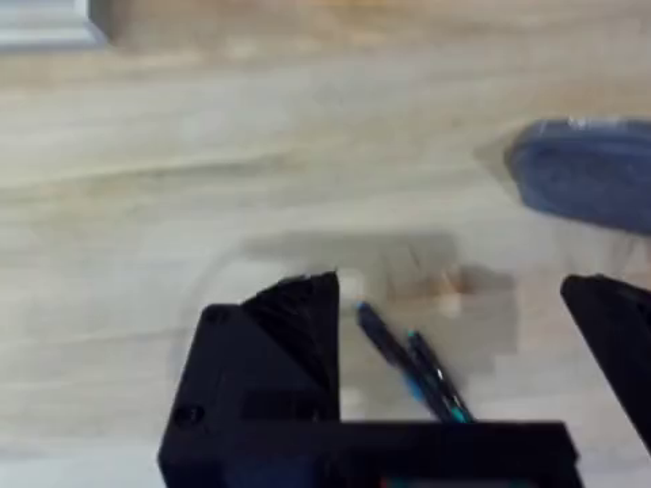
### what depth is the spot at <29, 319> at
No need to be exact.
41 centimeters.

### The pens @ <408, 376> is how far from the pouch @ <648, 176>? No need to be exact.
23 centimeters.

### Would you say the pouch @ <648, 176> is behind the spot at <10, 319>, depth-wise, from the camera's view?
No.

